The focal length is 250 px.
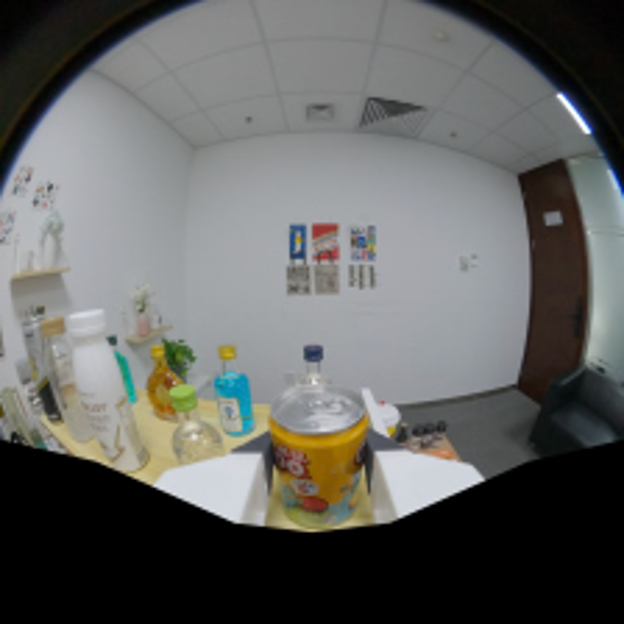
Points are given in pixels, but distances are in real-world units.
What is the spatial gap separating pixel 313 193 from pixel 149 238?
51.90 inches

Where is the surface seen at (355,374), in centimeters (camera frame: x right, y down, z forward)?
(36.5, 52.0, 200.8)

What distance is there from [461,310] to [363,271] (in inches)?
38.78

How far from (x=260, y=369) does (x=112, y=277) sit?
139.4cm

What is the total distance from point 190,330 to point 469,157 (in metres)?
3.236

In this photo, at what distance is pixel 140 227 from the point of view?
1.262 m

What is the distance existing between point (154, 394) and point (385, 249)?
190.4cm

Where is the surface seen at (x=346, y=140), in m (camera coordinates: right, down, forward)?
(0.304, -1.524, 1.727)

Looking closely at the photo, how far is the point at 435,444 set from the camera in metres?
0.579

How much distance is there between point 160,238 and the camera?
1.509 meters

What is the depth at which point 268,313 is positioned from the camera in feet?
6.408

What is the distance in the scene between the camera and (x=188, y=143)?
1609 mm

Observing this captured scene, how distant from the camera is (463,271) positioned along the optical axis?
1.860 metres

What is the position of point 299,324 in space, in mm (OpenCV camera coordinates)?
(-103, 87, 1960)

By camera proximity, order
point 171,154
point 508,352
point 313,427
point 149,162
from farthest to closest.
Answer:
point 508,352 > point 171,154 > point 149,162 > point 313,427

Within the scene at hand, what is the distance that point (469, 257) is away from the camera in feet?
6.032

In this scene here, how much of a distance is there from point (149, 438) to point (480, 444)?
208.2 cm

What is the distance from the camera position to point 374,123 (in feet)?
5.065

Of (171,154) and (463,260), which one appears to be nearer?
(171,154)

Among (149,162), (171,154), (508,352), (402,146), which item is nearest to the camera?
(149,162)

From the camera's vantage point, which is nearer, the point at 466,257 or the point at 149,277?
the point at 149,277

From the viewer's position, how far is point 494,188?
1.714 m

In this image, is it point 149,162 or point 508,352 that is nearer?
point 149,162
